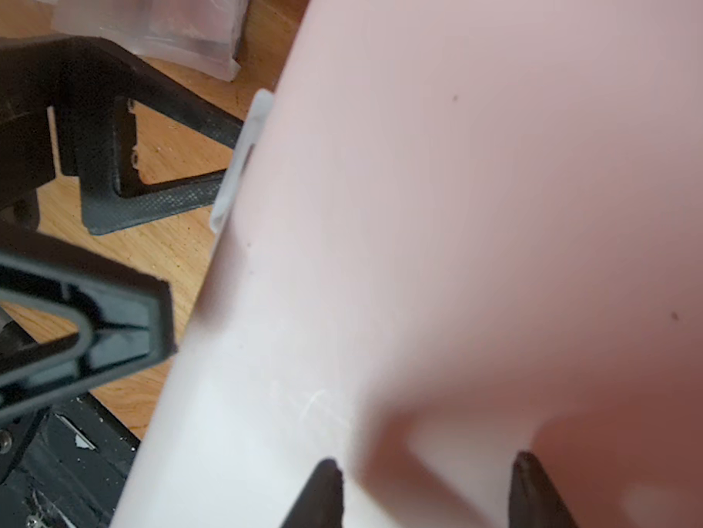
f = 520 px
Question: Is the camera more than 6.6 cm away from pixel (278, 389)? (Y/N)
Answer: Y

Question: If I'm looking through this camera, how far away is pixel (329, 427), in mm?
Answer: roughly 114 mm

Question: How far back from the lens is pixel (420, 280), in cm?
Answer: roughly 10.2 cm

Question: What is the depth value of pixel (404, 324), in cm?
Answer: roughly 10.5 cm

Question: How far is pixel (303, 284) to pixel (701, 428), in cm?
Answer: roughly 7.9 cm

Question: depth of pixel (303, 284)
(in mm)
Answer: roughly 112 mm

